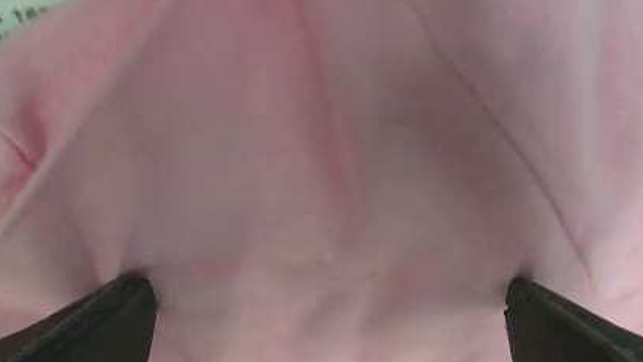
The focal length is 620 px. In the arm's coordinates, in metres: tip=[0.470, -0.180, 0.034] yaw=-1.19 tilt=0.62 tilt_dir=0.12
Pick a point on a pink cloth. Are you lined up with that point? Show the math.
Pink cloth: at (423, 72)
Spot straight below the gripper: (325, 287)
Error right in the image: about 0.023 m
Error up in the image: about 0.052 m
Image right, in the arm's axes = (cos(yaw), sin(yaw)) = (cos(-1.19), sin(-1.19)) = (0.372, -0.928)
Image up, in the arm's axes = (-sin(yaw), cos(yaw)) = (0.928, 0.372)
Move = error right * image right + error up * image up = 0.023 * (0.372, -0.928) + 0.052 * (0.928, 0.372) = (0.057, -0.002) m
New position = tip + move = (0.470, -0.180) + (0.057, -0.002) = (0.527, -0.182) m
Length of the move = sqrt(0.057^2 + (-0.002)^2) = 0.057 m
Lined up (within 0.02 m)? 0.057 >= 0.02, so no
